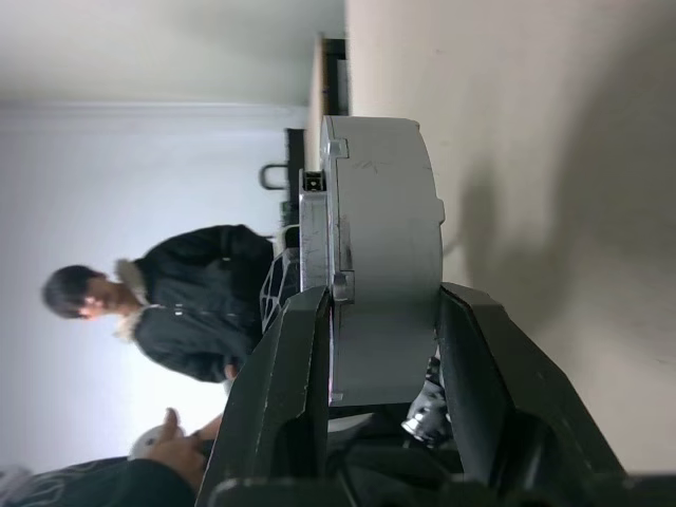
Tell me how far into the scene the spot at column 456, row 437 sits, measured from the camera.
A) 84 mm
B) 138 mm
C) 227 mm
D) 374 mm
A
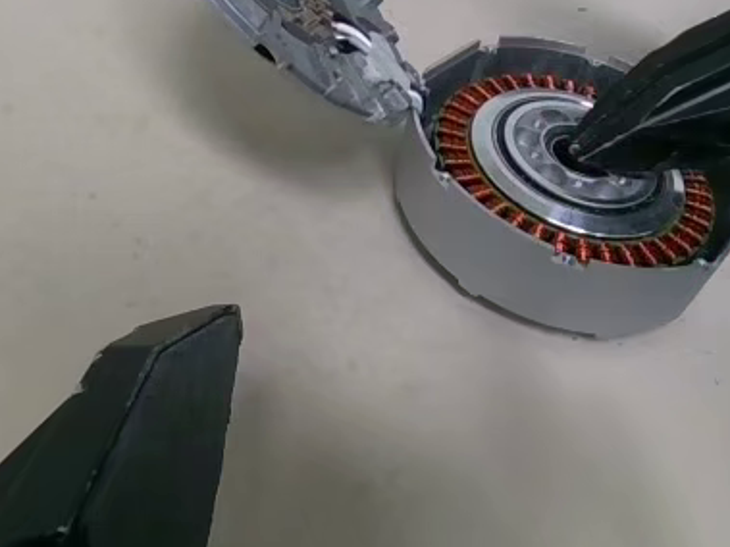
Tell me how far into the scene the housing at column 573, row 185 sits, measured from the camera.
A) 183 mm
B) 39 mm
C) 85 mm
A
